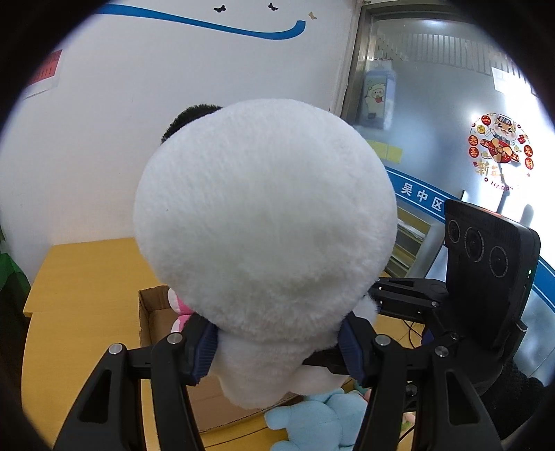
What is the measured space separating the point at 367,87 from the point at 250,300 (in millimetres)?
1210

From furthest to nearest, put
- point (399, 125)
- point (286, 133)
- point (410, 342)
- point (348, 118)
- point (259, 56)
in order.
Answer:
1. point (348, 118)
2. point (399, 125)
3. point (259, 56)
4. point (410, 342)
5. point (286, 133)

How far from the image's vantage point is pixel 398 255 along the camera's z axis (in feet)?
2.892

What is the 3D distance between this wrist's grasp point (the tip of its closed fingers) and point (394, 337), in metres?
0.594

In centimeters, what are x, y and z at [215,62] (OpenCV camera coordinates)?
(-23.7, -65.4, 56.4)

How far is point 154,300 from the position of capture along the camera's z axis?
430 mm

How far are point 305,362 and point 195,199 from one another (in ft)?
0.329

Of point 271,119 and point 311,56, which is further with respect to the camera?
point 311,56

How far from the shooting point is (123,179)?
605 mm

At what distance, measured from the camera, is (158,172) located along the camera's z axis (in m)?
0.075

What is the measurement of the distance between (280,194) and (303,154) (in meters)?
0.017

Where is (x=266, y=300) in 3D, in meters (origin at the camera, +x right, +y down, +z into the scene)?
(-0.005, 0.024, 0.081)

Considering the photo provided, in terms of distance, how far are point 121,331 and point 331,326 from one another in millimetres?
506

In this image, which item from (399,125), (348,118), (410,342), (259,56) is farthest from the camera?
(348,118)

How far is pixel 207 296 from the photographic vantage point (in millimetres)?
83

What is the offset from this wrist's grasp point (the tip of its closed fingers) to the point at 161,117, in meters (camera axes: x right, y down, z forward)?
(-0.414, -0.463, 0.447)

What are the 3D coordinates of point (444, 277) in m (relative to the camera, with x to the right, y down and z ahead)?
(0.700, 0.163, 0.690)

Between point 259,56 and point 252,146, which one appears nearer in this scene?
point 252,146

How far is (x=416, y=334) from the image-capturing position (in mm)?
543

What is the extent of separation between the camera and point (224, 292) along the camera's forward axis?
8.2 centimetres

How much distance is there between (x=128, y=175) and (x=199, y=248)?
780 mm

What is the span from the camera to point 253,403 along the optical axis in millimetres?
114

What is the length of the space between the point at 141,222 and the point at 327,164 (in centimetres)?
7.9

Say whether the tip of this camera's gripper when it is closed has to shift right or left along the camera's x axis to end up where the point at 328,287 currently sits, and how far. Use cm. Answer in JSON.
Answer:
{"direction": "right", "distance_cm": 2.0}

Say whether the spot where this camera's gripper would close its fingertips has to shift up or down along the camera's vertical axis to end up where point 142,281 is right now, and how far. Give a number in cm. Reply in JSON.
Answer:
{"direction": "down", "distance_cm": 9.1}

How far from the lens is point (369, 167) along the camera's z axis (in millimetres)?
76

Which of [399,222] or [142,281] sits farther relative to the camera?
[399,222]
